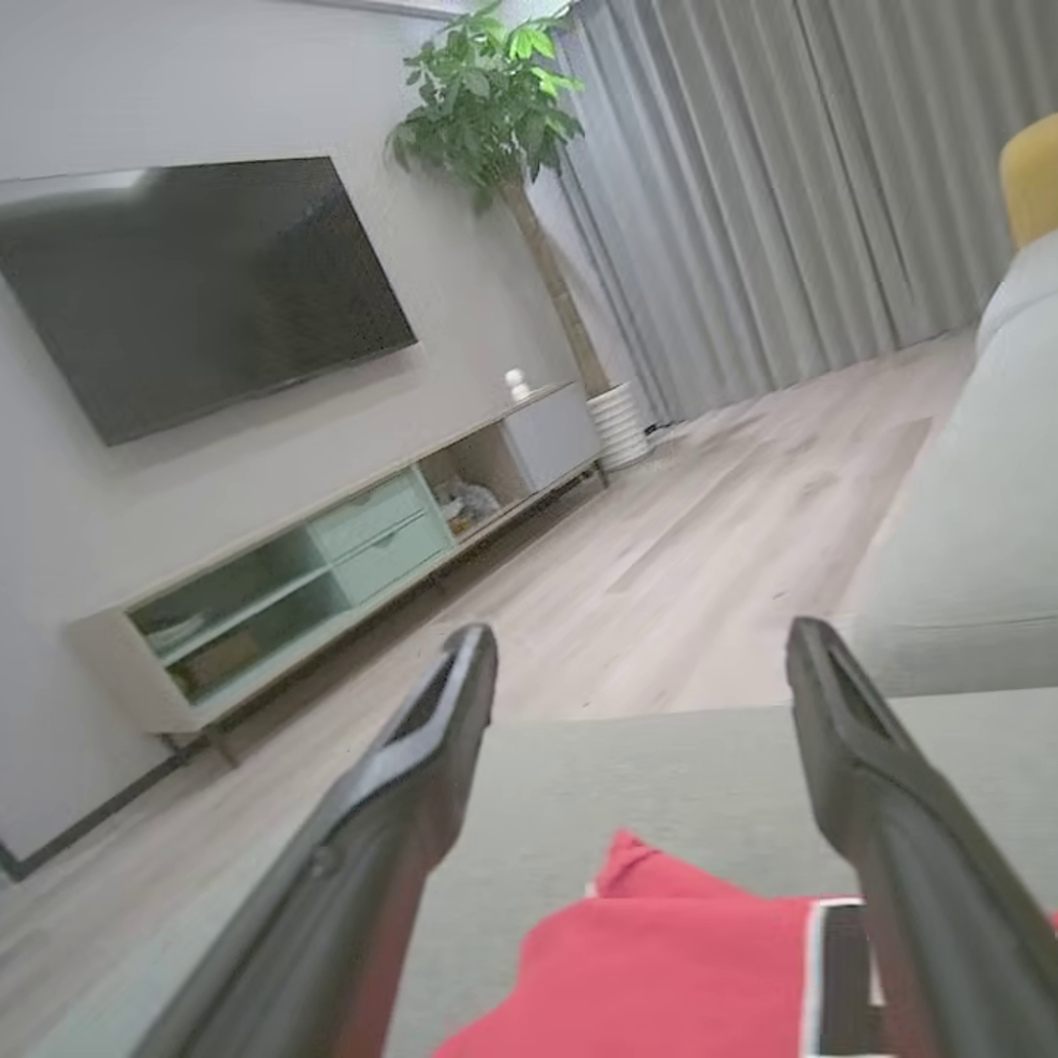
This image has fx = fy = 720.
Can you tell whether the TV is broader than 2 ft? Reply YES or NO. YES
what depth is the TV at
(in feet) 7.1 ft
